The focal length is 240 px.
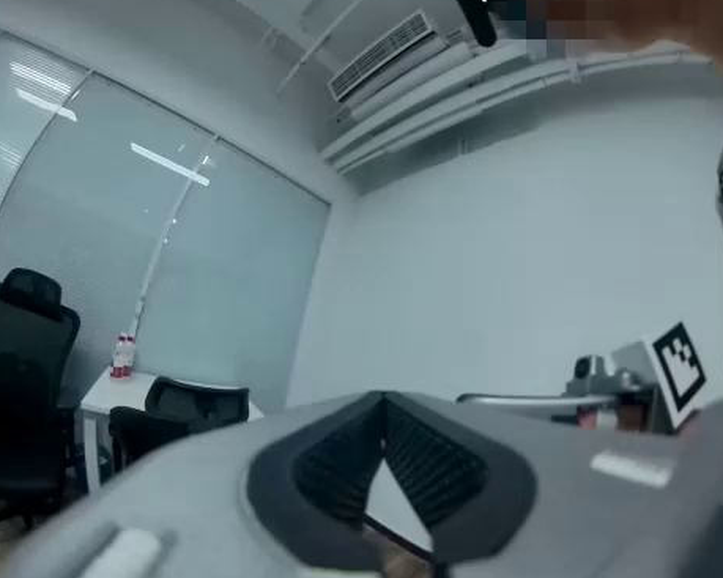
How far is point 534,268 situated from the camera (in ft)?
3.456

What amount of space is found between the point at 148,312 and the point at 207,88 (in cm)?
165.2

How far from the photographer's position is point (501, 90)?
3.528 feet

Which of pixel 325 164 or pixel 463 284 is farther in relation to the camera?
pixel 325 164

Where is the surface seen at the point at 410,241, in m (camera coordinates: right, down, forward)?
(0.355, -0.343, 1.680)

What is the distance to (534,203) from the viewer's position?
1.118m

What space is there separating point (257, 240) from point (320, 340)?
959 mm

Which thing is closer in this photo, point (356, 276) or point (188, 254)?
point (188, 254)

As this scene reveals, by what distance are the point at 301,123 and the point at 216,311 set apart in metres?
1.741

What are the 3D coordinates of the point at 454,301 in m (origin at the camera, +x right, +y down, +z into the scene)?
(0.539, 0.076, 1.323)

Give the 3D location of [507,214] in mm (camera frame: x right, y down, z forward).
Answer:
(861, -431, 1222)

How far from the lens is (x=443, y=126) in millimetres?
1454

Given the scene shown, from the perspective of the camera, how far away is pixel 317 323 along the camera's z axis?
6.439 feet

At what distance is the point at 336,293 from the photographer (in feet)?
6.799

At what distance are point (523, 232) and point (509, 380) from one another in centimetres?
79.1

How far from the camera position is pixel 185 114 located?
47.11 inches

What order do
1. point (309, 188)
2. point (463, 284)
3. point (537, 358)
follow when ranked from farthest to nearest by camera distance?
point (309, 188), point (463, 284), point (537, 358)

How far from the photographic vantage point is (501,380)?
102.9cm

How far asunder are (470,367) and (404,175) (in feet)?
5.360

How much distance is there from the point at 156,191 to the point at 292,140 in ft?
3.790

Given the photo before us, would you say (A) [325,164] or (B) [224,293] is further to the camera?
(A) [325,164]

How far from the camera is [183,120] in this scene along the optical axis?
121.3 cm

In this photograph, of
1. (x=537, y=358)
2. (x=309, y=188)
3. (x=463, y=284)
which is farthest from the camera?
(x=309, y=188)
